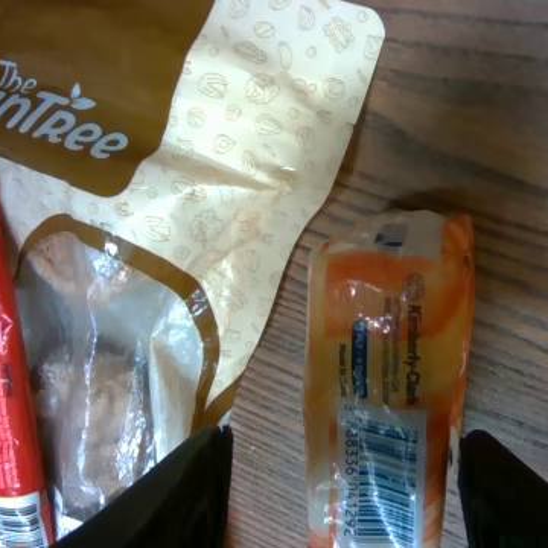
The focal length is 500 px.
Q: how to center the jaws on the orange Kimberly-Clark tissue pack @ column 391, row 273? left or right, up or down, how much
Measure in centimeters.
A: right: 0.7 cm, then up: 3.9 cm
Q: From the camera, how far is the orange Kimberly-Clark tissue pack (centimeters)?
A: about 7.8 cm
